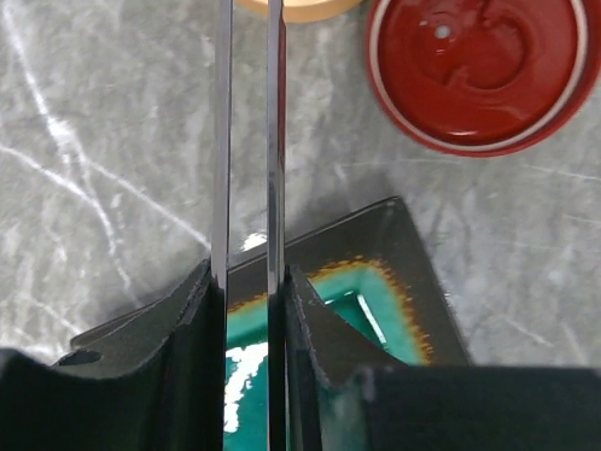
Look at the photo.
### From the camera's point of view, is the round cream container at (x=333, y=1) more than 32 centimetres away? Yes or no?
No

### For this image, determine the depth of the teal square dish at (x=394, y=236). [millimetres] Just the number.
249

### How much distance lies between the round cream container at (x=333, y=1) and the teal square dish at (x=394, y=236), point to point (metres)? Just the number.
0.119

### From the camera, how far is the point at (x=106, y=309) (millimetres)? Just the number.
290

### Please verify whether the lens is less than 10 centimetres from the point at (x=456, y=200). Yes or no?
No

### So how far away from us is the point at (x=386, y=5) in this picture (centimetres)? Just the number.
25.1

